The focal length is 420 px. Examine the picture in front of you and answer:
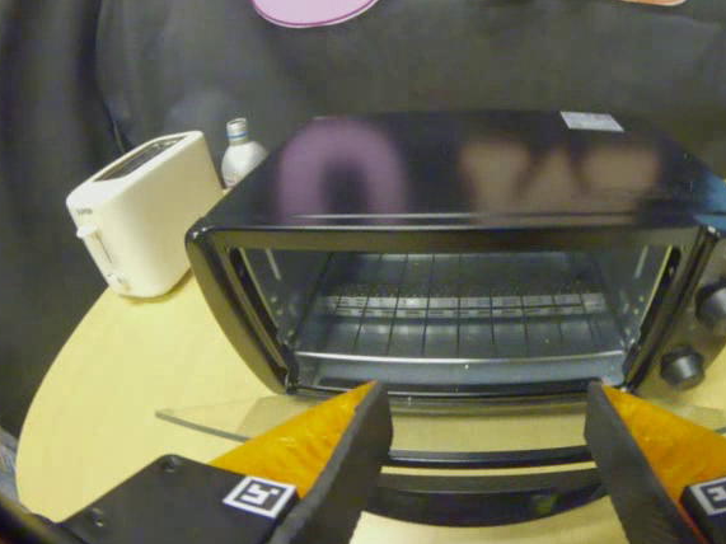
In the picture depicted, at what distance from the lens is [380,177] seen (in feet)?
0.759

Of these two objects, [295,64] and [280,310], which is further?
[295,64]

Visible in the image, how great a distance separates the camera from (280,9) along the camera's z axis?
53.2cm

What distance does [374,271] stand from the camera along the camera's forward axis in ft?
1.260

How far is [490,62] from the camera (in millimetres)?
512

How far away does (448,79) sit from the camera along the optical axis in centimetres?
54.9

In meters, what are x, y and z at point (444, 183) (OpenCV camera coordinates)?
(0.042, -0.054, 0.215)

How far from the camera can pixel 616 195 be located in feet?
0.598

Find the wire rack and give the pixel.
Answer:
(450, 304)

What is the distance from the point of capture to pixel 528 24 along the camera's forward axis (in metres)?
0.454

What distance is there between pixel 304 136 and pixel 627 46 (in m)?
0.498

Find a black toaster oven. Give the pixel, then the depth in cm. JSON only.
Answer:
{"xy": [490, 187], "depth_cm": 20.6}

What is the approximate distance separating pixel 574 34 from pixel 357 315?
523 mm

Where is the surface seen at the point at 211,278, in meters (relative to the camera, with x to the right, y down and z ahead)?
(-0.089, 0.006, 0.232)

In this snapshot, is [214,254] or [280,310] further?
[280,310]

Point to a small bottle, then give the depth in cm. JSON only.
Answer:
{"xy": [239, 150], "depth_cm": 44.0}

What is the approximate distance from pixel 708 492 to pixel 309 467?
0.307 ft

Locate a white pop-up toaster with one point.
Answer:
[140,212]

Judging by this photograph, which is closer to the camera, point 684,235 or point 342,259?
point 684,235

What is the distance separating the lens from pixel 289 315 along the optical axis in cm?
29.3

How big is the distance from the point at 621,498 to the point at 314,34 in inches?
27.31

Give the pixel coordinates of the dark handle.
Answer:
(490,498)
